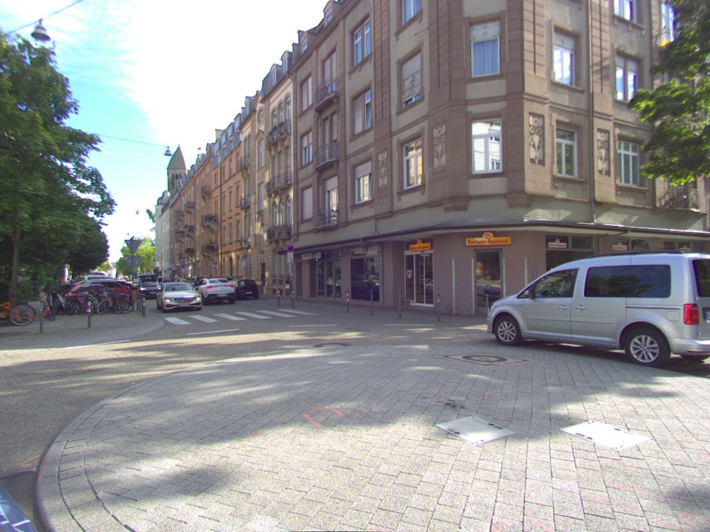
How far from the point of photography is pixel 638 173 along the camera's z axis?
65.5 ft

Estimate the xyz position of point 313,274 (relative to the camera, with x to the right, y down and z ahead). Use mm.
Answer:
(-2663, 506, 28090)

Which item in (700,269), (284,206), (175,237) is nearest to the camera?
(700,269)

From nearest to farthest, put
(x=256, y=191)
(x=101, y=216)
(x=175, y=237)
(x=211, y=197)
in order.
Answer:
1. (x=101, y=216)
2. (x=256, y=191)
3. (x=211, y=197)
4. (x=175, y=237)

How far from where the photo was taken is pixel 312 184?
90.5ft

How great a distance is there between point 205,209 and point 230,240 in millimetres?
12195

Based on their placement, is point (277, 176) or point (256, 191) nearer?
point (277, 176)

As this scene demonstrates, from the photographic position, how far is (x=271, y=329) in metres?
12.6

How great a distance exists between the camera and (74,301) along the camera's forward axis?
753 inches

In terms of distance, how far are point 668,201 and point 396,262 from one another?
1260 centimetres

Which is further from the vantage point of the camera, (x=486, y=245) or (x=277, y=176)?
(x=277, y=176)

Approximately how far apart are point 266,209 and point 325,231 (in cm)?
1069

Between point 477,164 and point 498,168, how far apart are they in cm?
79

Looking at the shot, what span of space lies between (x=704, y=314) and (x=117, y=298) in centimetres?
2107

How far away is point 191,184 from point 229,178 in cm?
2333

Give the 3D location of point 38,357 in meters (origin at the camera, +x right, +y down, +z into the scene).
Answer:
(-6.19, 1.73, 8.42)

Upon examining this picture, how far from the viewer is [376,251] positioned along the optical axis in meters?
21.1

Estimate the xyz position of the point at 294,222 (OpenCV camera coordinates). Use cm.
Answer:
(-411, -286, 2991)

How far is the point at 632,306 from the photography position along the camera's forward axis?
734 cm

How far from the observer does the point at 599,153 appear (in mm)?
18180

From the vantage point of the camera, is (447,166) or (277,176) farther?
(277,176)

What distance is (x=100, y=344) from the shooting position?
10.1 meters

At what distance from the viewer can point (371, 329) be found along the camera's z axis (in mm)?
12418
